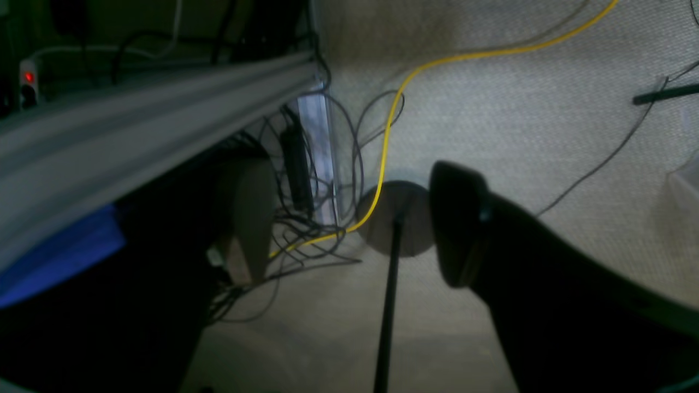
**Question:** What distance is the spot at pixel (493, 146) from the camera at in millimetres? Digits only.
**Answer:** 549

**Question:** What is the true 3D distance from the spot at pixel (522, 108) to the spot at pixel (445, 327) in millimetres? Digits only.
**Answer:** 542

**Question:** For this image, determine the depth of the spot at pixel (369, 202). Give it in millimetres. Digits only.
**Answer:** 659

**Question:** Next, the distance between the spot at pixel (60, 162) and the spot at pixel (298, 293). Give it in millimetres. Digits only.
**Answer:** 691

